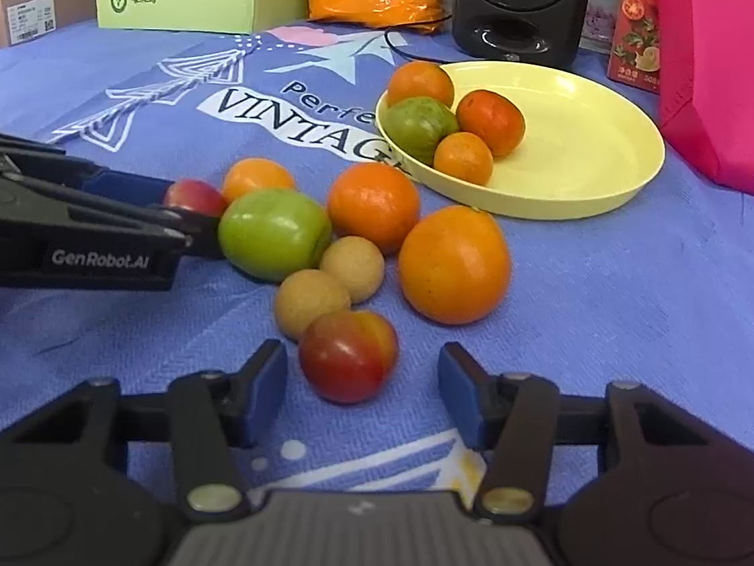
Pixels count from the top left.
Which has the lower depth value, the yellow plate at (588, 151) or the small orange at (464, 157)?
the small orange
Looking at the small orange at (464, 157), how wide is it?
approx. 1.2 in
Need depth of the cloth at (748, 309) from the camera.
approx. 7.2 in
